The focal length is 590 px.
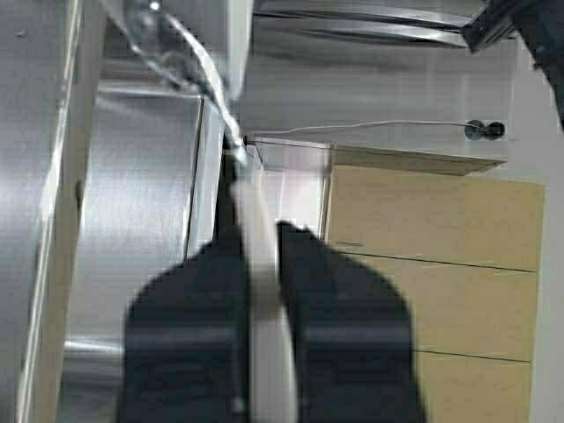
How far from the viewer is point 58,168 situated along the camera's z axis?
14.08 inches

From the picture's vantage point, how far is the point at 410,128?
65.71 inches

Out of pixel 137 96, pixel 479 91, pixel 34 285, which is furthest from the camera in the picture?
pixel 479 91

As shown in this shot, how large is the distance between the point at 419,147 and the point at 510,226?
1.416ft

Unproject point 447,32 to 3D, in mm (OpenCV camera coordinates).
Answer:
(442, -533, 1585)

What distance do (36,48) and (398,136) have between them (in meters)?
1.405

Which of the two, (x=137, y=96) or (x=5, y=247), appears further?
(x=137, y=96)

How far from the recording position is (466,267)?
1835mm

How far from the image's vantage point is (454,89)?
1650 mm

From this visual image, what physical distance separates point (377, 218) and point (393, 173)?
154mm

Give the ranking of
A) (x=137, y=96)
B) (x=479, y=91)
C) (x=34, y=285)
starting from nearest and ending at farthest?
(x=34, y=285)
(x=137, y=96)
(x=479, y=91)

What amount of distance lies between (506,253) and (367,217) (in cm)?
44.5

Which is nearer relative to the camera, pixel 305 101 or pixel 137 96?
pixel 137 96

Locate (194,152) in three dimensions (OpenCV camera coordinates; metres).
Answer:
(-0.113, -0.096, 0.742)

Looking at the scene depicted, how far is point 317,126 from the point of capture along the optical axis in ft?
5.637

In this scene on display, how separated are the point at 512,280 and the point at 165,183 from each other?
1.396m

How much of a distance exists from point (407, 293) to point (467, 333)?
8.58 inches

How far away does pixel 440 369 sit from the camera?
71.58 inches

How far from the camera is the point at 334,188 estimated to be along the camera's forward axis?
1.922 meters

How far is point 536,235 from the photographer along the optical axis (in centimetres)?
183.1

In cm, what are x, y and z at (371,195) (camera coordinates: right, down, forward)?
(28.4, -10.9, 190.0)

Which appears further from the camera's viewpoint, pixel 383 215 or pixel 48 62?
pixel 383 215

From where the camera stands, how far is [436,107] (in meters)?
1.655
